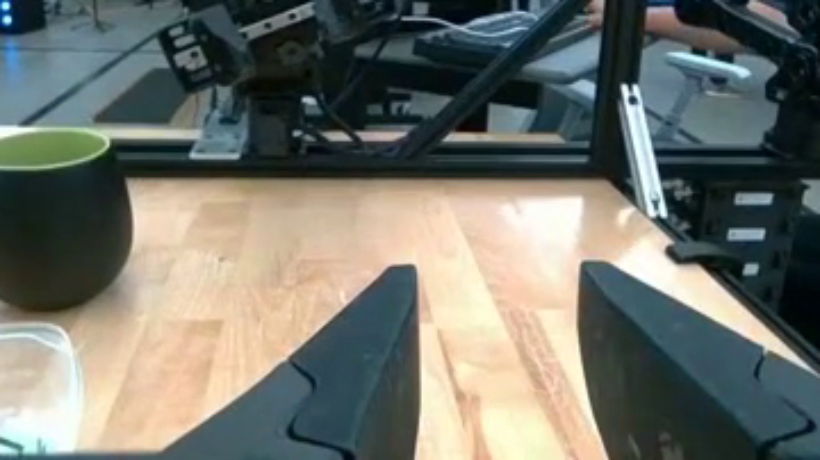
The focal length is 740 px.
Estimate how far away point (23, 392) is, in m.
0.404
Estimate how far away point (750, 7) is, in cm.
81.3
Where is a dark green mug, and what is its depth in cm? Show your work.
Location: (42, 196)
Endpoints: (26, 133), (66, 307)
Span in pixels = √((66 - 26)² + (307 - 133)²) = 179 px
Real span ≈ 11.9 cm
Depth = focal length × real span / span in pixels = 740 × 11.9 / 179 = 49.2 cm
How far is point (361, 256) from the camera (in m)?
0.592
